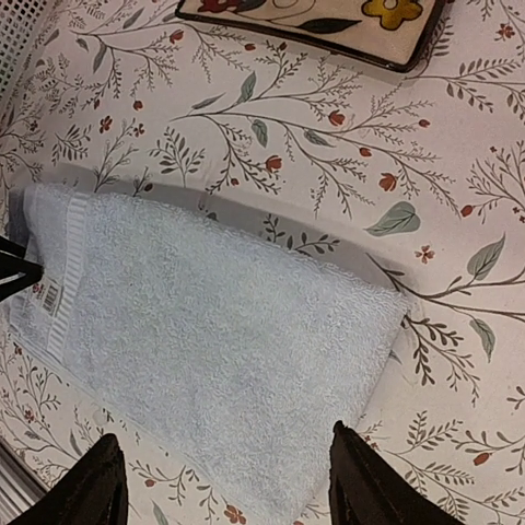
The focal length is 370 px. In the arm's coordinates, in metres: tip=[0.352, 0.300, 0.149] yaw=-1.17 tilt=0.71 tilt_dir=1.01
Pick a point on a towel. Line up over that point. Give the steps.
Towel: at (229, 343)
Going straight down, the gripper lands at: (321, 372)
Error right in the image ≈ -0.060 m
Error up in the image ≈ 0.016 m
Image right, in the arm's axes = (cos(yaw), sin(yaw)) = (cos(-1.17), sin(-1.17)) = (0.390, -0.921)
Image up, in the arm's axes = (-sin(yaw), cos(yaw)) = (0.921, 0.390)
Move = error right * image right + error up * image up = -0.060 * (0.390, -0.921) + 0.016 * (0.921, 0.390) = (-0.009, 0.062) m
Target = tip + move = (0.352, 0.300) + (-0.009, 0.062) = (0.343, 0.362) m
Distance to move = sqrt((-0.009)^2 + 0.062^2) = 0.063 m
Already lined up (within 0.02 m)? 0.063 >= 0.02, so no
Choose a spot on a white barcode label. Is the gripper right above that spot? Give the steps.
White barcode label: at (47, 290)
Going straight down, the gripper lands at: (321, 372)
Error right in the image ≈ -0.241 m
Error up in the image ≈ 0.057 m
Image right, in the arm's axes = (cos(yaw), sin(yaw)) = (cos(-1.17), sin(-1.17)) = (0.390, -0.921)
Image up, in the arm's axes = (-sin(yaw), cos(yaw)) = (0.921, 0.390)
Move = error right * image right + error up * image up = -0.241 * (0.390, -0.921) + 0.057 * (0.921, 0.390) = (-0.041, 0.244) m
Target = tip + move = (0.352, 0.300) + (-0.041, 0.244) = (0.311, 0.544) m
Distance to move = sqrt((-0.041)^2 + 0.244^2) = 0.247 m
Lined up (within 0.02 m)? 0.247 >= 0.02, so no
